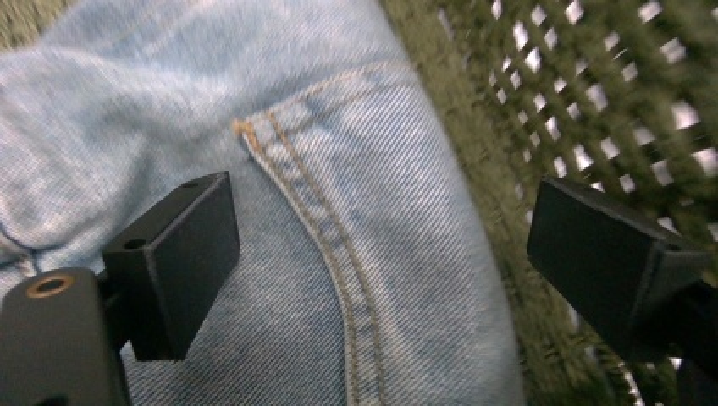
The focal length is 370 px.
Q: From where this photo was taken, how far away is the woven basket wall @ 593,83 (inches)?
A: ~3.8 inches
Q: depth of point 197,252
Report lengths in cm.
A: ~7.3 centimeters
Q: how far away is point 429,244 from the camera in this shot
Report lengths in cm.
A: ~9.1 centimeters
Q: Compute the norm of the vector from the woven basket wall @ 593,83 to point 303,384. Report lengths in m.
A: ~0.107 meters
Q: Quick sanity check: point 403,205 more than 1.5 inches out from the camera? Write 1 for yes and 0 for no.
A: 1
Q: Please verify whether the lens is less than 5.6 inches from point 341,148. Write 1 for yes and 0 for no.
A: 1
